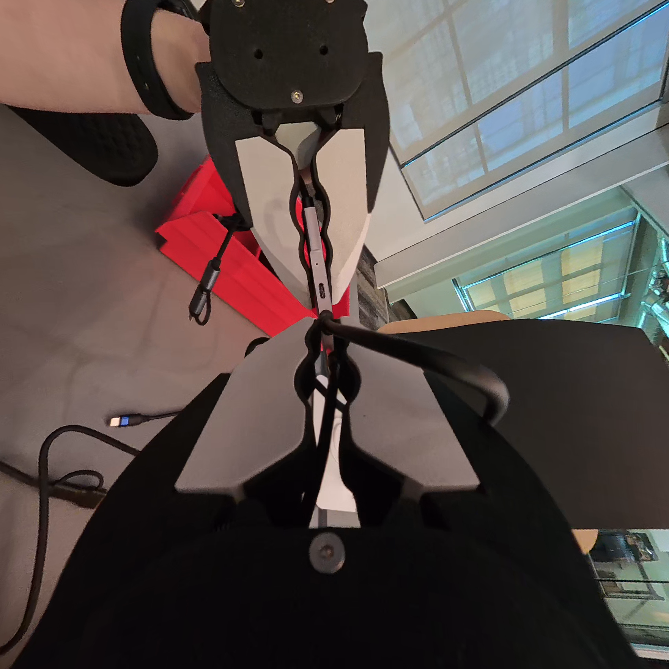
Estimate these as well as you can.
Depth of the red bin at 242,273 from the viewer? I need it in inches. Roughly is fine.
15 in.
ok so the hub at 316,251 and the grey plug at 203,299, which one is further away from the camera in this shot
The grey plug.
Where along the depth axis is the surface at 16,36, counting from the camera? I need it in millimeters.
191 mm.
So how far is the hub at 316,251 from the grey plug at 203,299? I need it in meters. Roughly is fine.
0.14 m.
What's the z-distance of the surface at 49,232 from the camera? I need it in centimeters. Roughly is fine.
28 cm.
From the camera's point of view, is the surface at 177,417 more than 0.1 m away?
Nope.
